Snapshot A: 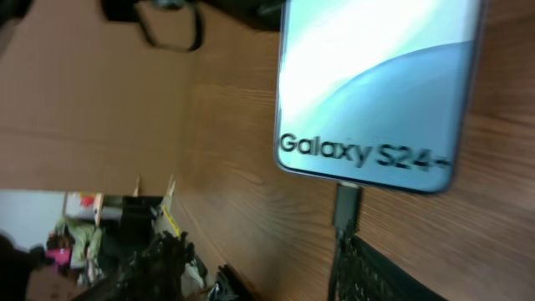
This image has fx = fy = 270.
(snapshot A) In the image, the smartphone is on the right.
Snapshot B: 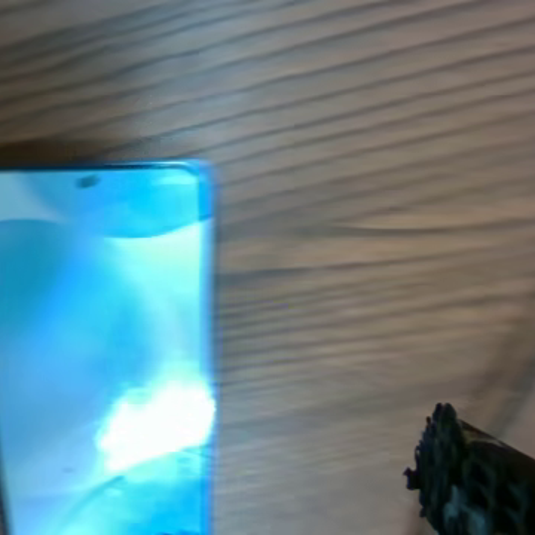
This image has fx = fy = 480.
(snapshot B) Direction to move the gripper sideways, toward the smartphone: left.
